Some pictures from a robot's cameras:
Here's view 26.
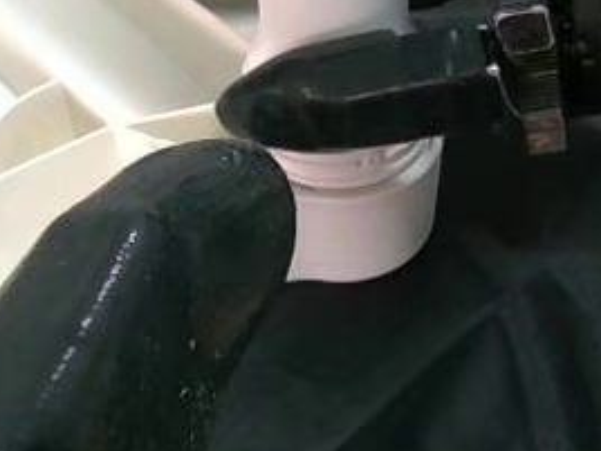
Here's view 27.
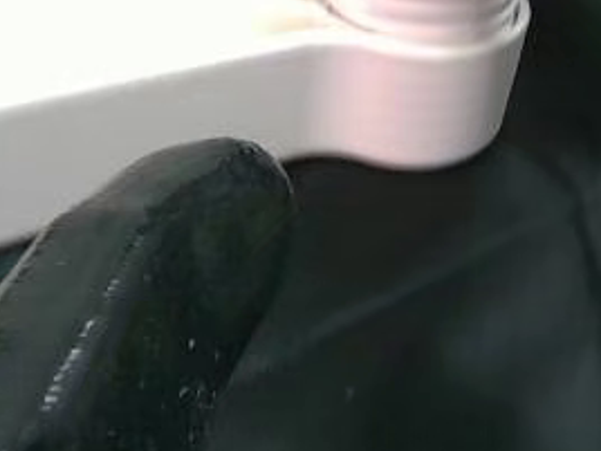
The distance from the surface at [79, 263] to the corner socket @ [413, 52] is 12 centimetres.
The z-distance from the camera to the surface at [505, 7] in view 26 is 18 centimetres.
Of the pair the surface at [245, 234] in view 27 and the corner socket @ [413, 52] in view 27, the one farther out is the corner socket @ [413, 52] in view 27.
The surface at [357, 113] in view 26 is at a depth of 19 centimetres.
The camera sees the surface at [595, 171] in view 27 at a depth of 20 centimetres.
